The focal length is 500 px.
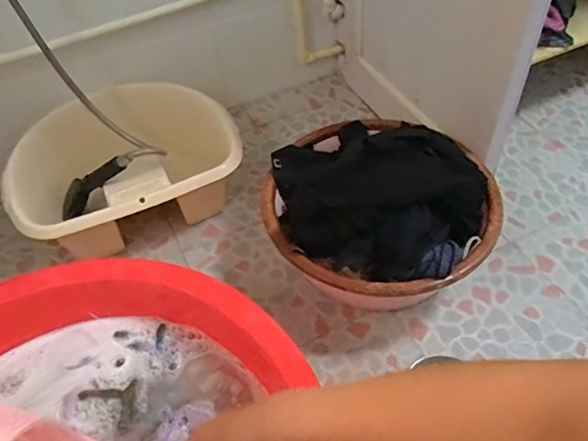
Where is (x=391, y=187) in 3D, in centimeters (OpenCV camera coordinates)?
(15.4, -5.2, 79.1)

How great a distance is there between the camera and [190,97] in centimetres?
106.4

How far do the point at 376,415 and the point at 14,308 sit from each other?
2.110 feet

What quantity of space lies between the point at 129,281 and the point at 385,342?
430 millimetres

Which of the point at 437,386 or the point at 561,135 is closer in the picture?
the point at 437,386

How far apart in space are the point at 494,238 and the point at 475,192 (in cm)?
8.0

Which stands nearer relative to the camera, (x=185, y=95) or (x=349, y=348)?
(x=349, y=348)

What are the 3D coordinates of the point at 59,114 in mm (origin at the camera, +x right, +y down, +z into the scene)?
(-471, -213, 1011)

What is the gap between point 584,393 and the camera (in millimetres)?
268

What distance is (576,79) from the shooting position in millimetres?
1304

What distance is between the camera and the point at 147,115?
3.705 ft

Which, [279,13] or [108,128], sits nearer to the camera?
[108,128]

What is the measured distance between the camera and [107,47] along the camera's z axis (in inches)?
40.33

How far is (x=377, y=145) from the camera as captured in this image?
0.818 metres

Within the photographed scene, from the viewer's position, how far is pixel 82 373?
2.536 ft

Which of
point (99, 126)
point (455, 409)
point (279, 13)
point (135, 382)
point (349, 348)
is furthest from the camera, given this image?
point (279, 13)

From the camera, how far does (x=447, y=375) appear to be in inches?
12.41

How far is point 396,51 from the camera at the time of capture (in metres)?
1.071

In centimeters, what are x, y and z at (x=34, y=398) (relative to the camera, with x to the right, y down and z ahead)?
(-38.1, 26.1, 74.8)

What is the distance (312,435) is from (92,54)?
0.911 m

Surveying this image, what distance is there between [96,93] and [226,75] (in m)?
0.321

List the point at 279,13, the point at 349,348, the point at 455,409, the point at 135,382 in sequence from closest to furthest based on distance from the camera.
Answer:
1. the point at 455,409
2. the point at 135,382
3. the point at 349,348
4. the point at 279,13

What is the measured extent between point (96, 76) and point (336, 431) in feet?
3.002
